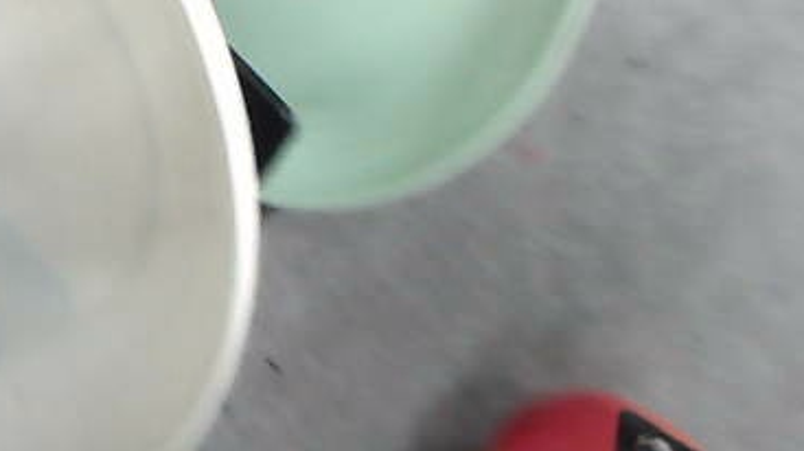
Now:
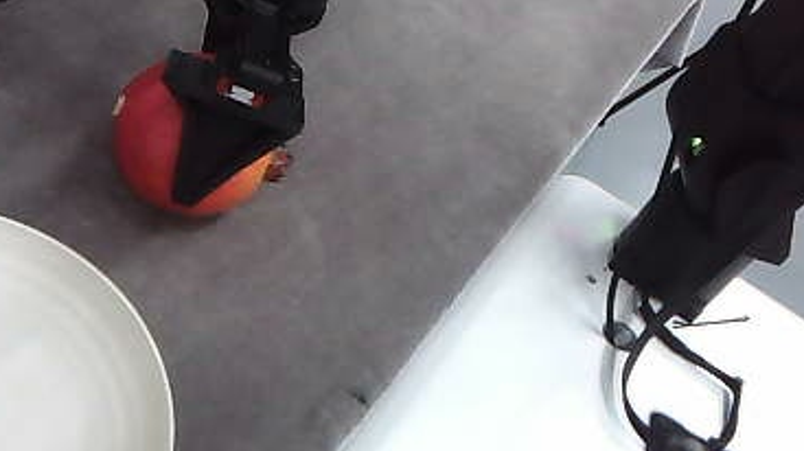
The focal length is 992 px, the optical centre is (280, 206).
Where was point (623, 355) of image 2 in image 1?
out of view
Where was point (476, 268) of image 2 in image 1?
out of view
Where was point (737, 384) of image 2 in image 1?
out of view
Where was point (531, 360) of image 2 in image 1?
out of view
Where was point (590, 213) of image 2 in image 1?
out of view
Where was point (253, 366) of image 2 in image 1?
out of view
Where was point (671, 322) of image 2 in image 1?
out of view
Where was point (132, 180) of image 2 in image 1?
out of view
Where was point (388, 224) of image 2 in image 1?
out of view
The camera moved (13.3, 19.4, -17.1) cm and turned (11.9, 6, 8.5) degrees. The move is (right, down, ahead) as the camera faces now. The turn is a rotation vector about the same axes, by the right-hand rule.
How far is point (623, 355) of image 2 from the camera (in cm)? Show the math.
Same point in image 1: out of view, so can't triangulate
Depth by eye ≈ 53.1 cm
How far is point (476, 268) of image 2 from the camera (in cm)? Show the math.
Same point in image 1: out of view, so can't triangulate
Depth by eye ≈ 54.2 cm
